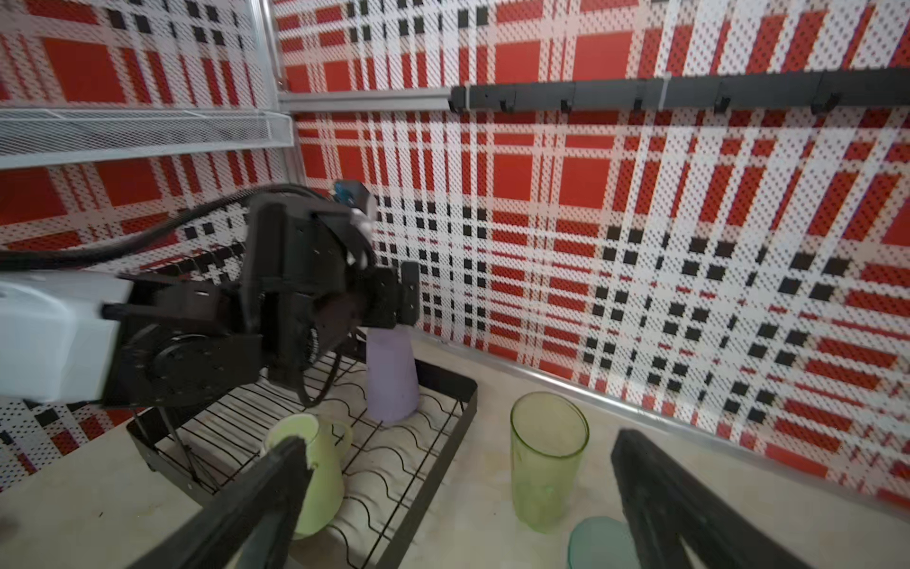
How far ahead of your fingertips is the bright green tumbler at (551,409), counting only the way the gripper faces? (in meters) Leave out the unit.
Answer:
0.216
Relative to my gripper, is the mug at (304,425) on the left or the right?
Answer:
left
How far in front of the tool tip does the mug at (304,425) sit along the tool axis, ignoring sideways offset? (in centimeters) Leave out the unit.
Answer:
18.9
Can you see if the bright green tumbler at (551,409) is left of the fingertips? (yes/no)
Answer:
No.
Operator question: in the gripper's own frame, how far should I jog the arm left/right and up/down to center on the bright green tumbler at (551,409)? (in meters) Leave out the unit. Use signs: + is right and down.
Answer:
(0.110, 0.213)
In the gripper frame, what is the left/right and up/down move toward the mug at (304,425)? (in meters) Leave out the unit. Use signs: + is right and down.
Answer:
(-0.175, 0.210)
